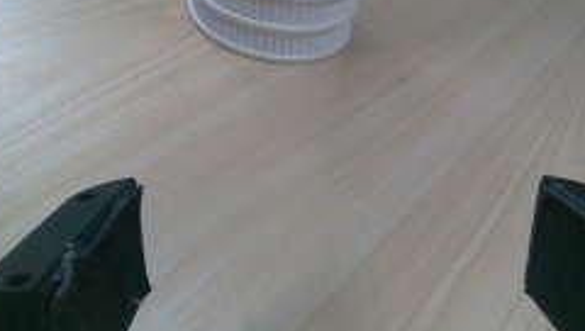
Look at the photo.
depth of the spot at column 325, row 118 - 0.213 m
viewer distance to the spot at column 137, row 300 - 0.094 m
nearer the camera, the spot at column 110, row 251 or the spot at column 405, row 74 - The spot at column 110, row 251
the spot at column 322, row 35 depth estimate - 0.231 m
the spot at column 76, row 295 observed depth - 0.070 m
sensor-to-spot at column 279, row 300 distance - 0.153 m
